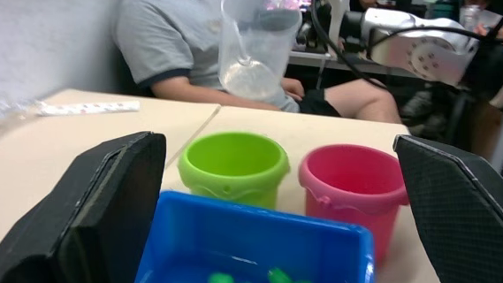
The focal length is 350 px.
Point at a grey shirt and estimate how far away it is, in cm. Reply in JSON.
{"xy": [166, 35], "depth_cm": 90.5}
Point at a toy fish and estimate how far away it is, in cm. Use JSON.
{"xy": [278, 279], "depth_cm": 30.8}
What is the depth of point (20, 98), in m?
0.700
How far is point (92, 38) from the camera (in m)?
0.860
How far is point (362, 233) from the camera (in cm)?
28.5
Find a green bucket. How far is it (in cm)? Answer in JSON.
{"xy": [240, 180], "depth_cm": 33.5}
